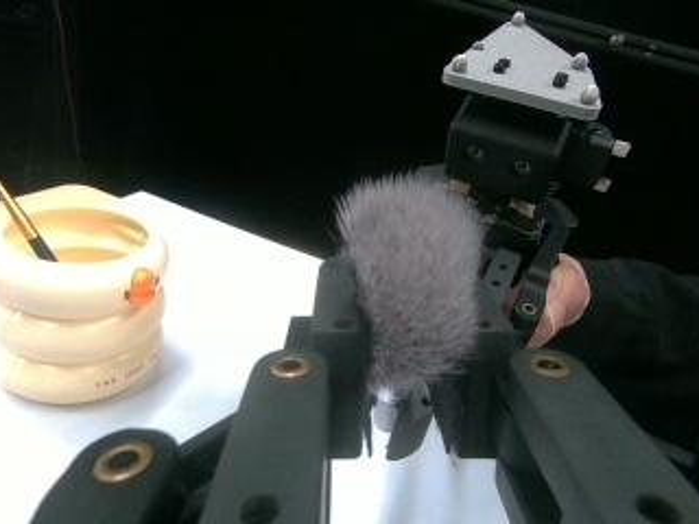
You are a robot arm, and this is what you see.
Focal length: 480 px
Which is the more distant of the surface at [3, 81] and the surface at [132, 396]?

surface at [3, 81]

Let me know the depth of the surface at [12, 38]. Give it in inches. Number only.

43.2

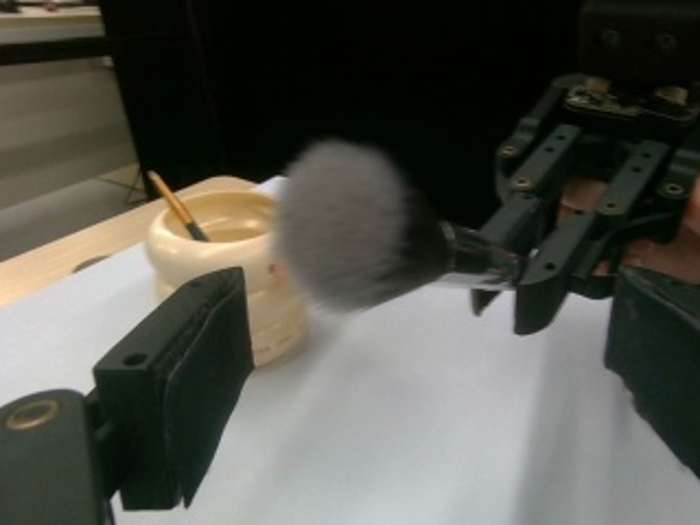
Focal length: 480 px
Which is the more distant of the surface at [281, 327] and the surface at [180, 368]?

surface at [281, 327]

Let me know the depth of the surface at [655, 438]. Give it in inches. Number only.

11.4

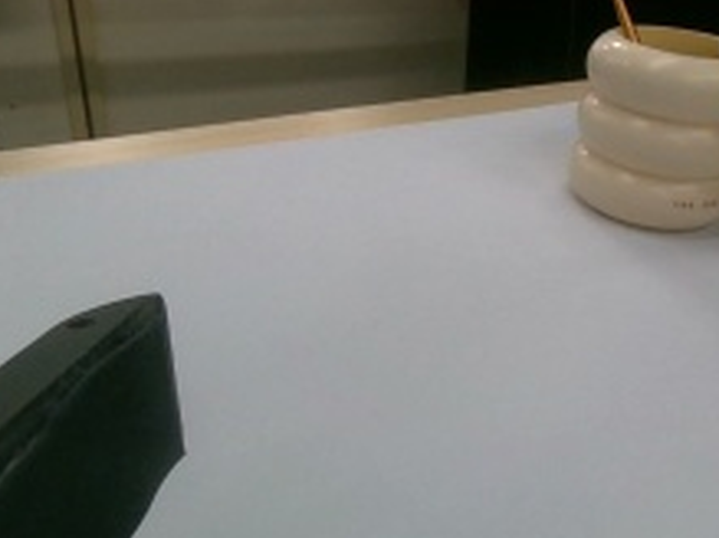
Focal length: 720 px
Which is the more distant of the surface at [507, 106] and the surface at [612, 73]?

surface at [507, 106]

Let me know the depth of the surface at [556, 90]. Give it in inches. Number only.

27.7

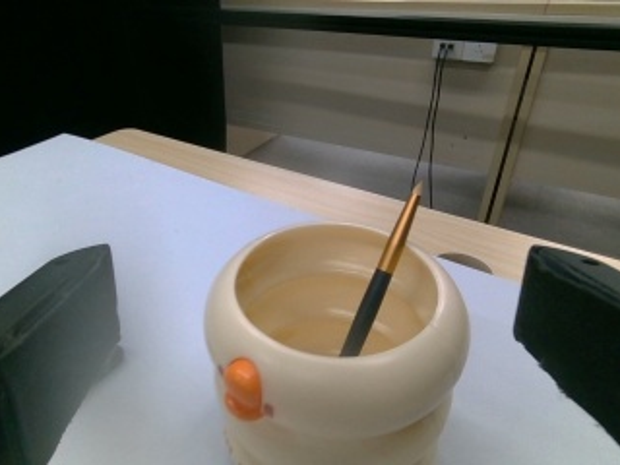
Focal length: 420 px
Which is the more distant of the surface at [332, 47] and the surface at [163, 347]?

surface at [332, 47]

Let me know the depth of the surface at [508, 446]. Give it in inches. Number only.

8.4

